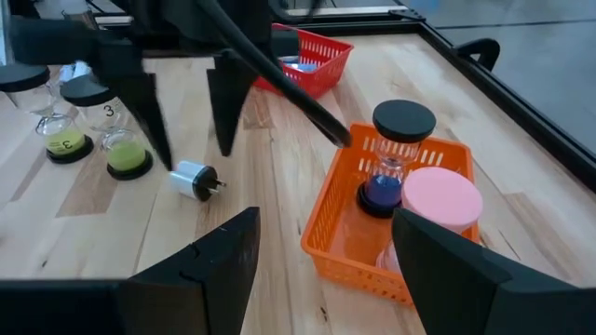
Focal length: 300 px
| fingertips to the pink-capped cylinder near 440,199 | 9.4 cm. |
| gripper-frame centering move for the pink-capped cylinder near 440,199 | Right 7.0 cm and down 2.0 cm. |
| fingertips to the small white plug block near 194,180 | 20.2 cm. |
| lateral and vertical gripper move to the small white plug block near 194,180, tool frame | Left 10.7 cm and down 5.2 cm. |
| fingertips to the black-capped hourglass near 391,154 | 14.5 cm. |
